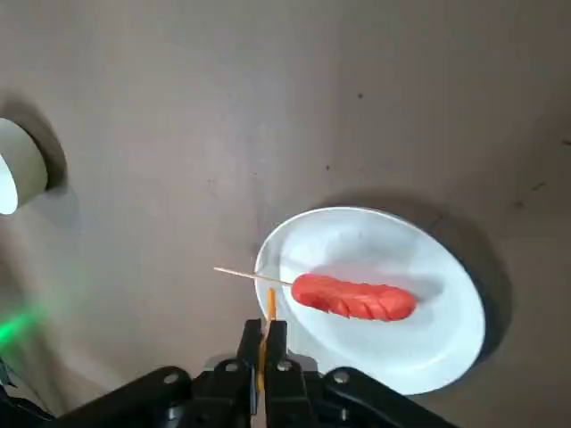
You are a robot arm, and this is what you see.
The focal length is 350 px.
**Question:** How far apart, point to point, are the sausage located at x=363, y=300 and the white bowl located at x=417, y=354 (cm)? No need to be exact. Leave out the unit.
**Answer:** 8

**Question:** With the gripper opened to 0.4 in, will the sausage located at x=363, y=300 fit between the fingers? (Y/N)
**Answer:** N

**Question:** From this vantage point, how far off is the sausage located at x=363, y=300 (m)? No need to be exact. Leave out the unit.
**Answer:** 0.26

